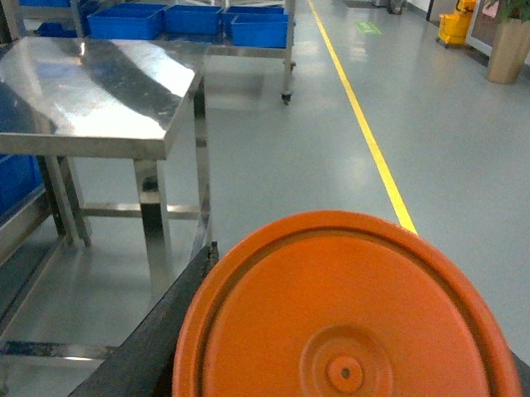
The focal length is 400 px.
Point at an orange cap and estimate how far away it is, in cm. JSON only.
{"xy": [345, 318], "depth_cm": 6.5}
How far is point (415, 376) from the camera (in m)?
0.062
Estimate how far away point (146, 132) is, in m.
0.653
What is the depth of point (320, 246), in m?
0.068
